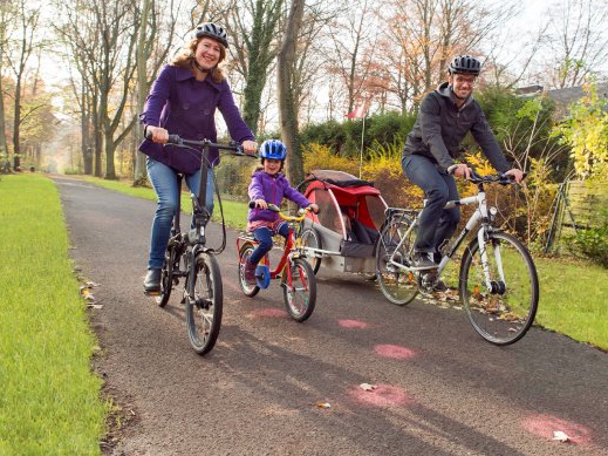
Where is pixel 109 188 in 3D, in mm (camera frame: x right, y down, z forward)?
(-8606, -1770, 23947)

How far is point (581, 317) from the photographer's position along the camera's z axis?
5.30 meters

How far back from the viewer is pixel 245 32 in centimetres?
2534

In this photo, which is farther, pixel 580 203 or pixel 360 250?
pixel 580 203

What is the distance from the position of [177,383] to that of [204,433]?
68cm

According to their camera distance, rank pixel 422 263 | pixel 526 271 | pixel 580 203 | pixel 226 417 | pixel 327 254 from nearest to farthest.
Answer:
pixel 226 417 < pixel 526 271 < pixel 422 263 < pixel 327 254 < pixel 580 203

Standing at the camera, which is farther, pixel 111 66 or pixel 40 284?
pixel 111 66

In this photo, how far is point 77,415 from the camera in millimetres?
2761

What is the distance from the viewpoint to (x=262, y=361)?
12.6ft

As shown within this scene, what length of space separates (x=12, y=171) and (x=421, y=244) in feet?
110

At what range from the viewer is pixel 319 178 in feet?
22.0

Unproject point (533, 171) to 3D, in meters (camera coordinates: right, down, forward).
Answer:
(4.21, -1.03, 9.70)

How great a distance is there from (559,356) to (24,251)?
6281 mm

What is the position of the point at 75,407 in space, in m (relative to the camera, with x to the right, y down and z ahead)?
(-1.19, 0.93, 2.83)

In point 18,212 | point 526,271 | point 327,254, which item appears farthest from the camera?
point 18,212

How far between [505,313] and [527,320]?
0.93 metres

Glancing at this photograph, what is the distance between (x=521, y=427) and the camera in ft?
9.80

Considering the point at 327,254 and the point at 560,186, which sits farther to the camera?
the point at 560,186

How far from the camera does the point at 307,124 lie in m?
21.0

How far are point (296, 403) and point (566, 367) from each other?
7.16 feet

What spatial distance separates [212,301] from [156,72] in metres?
33.5

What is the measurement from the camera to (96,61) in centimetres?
3568

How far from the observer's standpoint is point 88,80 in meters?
38.3
